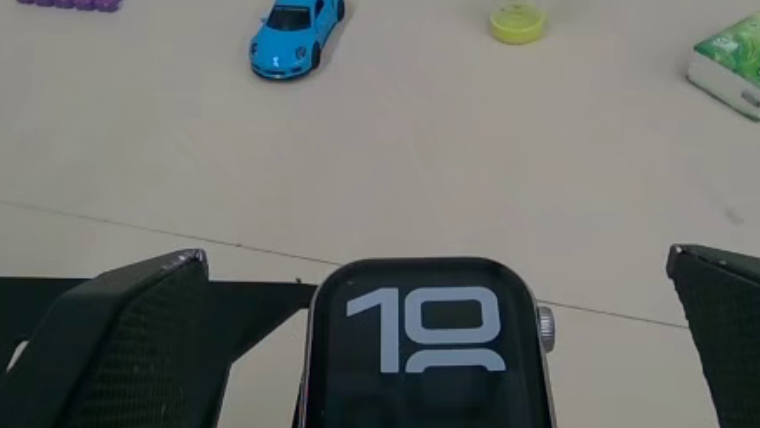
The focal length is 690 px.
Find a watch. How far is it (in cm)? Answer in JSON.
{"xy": [426, 381], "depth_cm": 9.6}
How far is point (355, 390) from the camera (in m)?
0.10
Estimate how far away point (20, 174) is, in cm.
40.3
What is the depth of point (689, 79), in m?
0.41
